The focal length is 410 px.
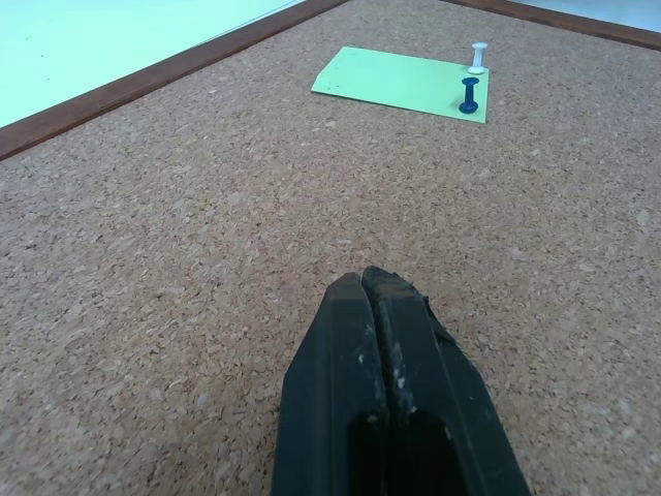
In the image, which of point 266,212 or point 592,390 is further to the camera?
point 266,212

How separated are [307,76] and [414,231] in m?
0.101

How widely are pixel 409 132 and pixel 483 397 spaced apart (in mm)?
111

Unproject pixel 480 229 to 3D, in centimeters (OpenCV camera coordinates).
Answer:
(4.5, -0.6, 12.0)

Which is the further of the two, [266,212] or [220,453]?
[266,212]

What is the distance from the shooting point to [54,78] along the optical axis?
206mm

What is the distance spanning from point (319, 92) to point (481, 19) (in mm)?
126

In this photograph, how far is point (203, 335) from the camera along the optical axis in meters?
0.098

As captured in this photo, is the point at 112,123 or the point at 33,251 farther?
the point at 112,123

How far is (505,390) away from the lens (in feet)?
0.294

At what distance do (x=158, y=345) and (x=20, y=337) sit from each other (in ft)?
0.113

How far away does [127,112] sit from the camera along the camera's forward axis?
16.2 cm

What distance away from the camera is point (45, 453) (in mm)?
81

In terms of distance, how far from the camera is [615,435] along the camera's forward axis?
0.275 feet

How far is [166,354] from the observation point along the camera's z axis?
0.094 meters

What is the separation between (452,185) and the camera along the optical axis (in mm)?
133

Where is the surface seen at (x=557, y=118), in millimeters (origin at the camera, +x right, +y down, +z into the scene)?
(91, -53, 160)
